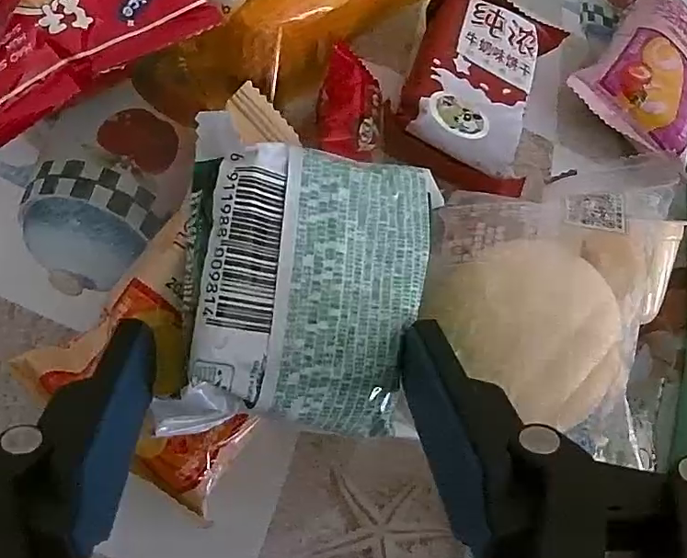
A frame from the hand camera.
Is the barcode at 247,249 or is pixel 452,152 the farther one from the camera? -> pixel 452,152
Depth-wise, which is further back, pixel 424,174 or pixel 502,16? -> pixel 502,16
Find the depth of pixel 607,39. [centimetres] A rough figure will do. -> 23
Camera distance of pixel 49,463 in centimetres? A rough figure will do. -> 7
Give me the depth of pixel 177,91. [centimetres] A rough figure will do. -> 18
